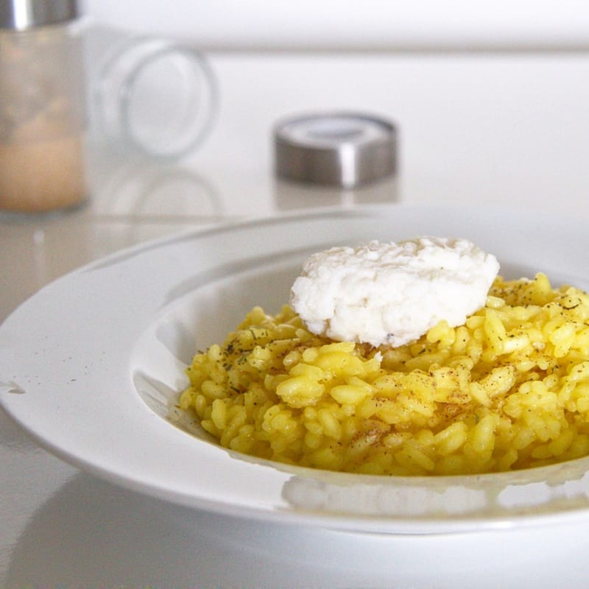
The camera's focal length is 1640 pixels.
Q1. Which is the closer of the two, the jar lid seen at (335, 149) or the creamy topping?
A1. creamy topping

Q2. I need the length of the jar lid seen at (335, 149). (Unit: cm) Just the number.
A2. 5.0

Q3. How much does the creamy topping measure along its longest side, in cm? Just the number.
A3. 5.5

